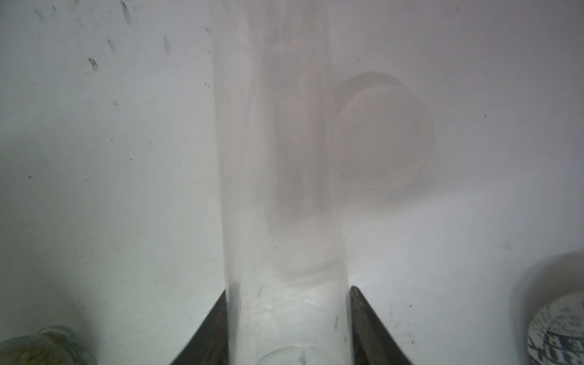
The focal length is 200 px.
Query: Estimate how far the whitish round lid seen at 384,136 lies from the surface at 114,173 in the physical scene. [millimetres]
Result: 185 mm
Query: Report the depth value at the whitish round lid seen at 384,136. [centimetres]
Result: 12.8 cm
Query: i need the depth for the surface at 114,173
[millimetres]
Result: 143 mm
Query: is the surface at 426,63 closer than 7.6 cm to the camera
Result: no
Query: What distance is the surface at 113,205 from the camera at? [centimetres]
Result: 14.6 cm
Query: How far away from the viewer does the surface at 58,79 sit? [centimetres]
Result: 14.0 cm
